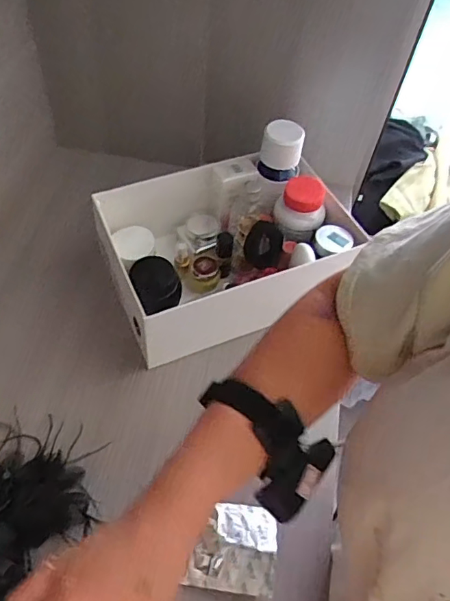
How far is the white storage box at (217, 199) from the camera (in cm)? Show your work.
Edges: (116, 292), (349, 213)
Actual size ≈ 32.6 cm
Size in the image = √((349 - 116)² + (292 - 213)²) = 246 px
Focal length ≈ 510 px
Depth = focal length · actual size / size in the image = 510 · 32.6 / 246 = 67.6 cm
